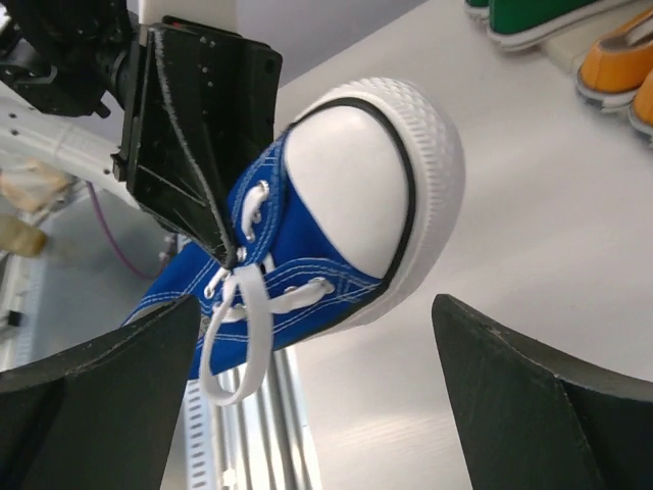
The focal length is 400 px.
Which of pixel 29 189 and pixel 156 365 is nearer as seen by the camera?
pixel 156 365

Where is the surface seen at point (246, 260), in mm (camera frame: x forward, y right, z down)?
(204, -41, 6)

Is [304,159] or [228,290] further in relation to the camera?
[228,290]

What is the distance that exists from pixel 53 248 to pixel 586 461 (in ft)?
3.161

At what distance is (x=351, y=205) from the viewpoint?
0.485 feet

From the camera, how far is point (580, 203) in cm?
41.5

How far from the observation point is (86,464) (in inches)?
3.01

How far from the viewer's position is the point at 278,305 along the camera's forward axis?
0.179 metres

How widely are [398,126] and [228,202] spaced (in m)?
0.112

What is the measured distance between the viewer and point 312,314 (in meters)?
0.183

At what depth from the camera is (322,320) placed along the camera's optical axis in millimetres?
184

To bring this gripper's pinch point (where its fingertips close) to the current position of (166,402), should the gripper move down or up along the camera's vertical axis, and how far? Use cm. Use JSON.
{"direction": "down", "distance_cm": 2.5}

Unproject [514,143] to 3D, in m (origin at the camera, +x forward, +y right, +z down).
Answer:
(0.476, 0.226, -0.126)

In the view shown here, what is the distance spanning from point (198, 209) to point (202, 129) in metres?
0.043

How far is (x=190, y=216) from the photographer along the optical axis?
22.8cm

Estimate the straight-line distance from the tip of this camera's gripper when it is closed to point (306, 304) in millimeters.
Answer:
29

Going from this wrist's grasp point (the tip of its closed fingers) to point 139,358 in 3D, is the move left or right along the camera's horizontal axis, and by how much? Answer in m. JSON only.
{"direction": "left", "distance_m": 0.042}

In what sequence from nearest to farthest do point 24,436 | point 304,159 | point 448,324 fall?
1. point 24,436
2. point 448,324
3. point 304,159

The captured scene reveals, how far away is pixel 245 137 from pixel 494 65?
44.1cm

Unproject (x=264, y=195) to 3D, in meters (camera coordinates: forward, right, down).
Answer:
(0.181, -0.028, -0.024)

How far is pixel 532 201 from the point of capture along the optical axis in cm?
43.8

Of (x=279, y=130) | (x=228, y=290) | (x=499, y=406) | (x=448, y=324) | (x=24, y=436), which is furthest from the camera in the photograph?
(x=279, y=130)

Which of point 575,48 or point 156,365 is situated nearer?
point 156,365

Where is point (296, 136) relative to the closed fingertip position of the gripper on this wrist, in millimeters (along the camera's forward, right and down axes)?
(13, -8, -65)

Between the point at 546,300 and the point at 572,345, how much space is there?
0.047 m

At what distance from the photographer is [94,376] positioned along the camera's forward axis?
7.9cm

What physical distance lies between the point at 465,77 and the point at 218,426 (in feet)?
1.846
